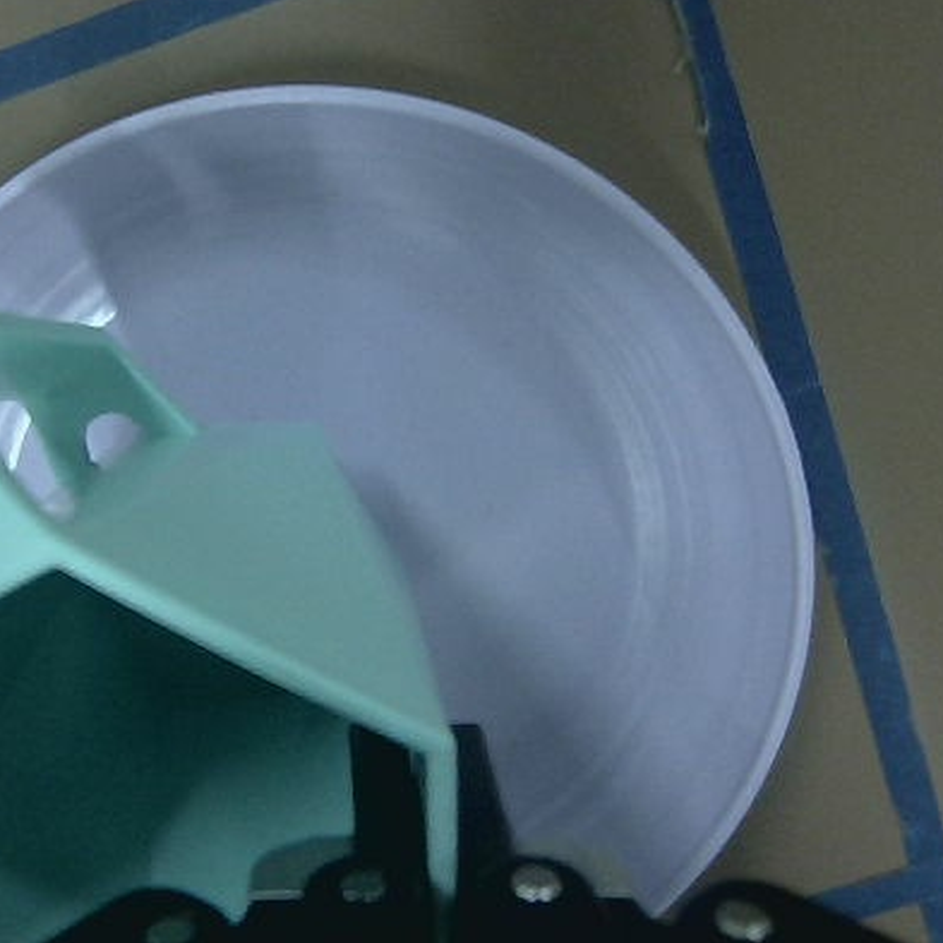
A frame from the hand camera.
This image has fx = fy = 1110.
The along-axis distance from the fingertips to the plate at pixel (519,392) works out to 3.2 inches.
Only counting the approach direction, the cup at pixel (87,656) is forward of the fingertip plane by 2.0 inches.
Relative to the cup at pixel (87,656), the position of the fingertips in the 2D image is lower.
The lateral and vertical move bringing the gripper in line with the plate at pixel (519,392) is 1.1 inches right and 1.9 inches up.
